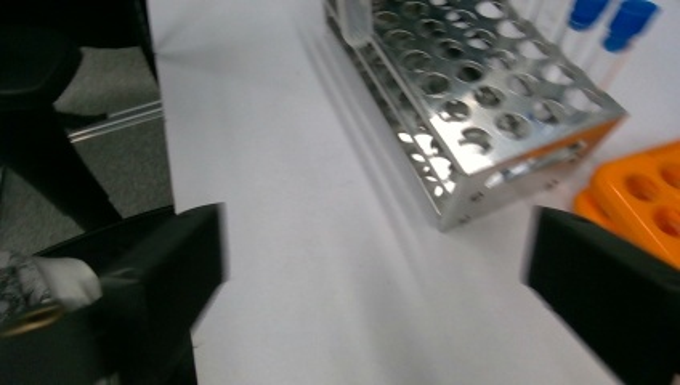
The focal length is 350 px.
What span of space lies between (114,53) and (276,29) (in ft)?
4.579

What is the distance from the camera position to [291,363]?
0.210 meters

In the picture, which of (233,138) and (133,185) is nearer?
(233,138)

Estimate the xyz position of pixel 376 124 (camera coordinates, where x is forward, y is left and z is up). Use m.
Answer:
(0.293, -0.030, 0.057)

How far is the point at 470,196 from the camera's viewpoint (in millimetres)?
206

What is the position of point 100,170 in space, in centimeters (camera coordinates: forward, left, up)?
(111.8, 77.3, 6.9)

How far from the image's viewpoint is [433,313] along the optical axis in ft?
0.711

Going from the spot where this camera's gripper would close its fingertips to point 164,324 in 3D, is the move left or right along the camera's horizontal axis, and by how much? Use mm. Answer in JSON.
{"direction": "left", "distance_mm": 42}

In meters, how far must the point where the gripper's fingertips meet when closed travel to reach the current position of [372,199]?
0.148

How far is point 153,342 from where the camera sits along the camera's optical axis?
0.061 m

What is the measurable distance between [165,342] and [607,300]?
8.5 cm

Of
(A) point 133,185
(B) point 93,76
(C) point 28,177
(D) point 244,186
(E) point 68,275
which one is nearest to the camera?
(D) point 244,186

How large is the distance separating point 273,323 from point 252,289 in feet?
0.089

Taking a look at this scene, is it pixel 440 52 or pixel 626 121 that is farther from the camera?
pixel 626 121

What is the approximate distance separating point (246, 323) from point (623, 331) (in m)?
0.204

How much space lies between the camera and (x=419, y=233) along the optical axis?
243mm

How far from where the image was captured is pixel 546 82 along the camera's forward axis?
0.204 metres

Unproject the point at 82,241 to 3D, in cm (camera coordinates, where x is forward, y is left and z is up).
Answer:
(46.9, 34.9, -6.7)

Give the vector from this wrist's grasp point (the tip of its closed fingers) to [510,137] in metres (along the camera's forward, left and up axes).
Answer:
(0.076, -0.084, 0.036)

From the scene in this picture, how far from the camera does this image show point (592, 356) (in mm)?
198

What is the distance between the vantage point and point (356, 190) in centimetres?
26.5

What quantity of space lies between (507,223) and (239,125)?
22.8 centimetres

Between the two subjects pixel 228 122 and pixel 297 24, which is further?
pixel 297 24

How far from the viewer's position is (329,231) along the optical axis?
25.0 cm

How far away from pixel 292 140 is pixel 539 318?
0.217 metres

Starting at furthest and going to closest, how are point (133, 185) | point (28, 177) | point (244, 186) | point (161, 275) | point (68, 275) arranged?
1. point (133, 185)
2. point (28, 177)
3. point (68, 275)
4. point (244, 186)
5. point (161, 275)

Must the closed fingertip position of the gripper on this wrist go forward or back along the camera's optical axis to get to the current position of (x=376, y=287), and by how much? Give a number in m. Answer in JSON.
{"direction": "forward", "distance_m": 0.115}
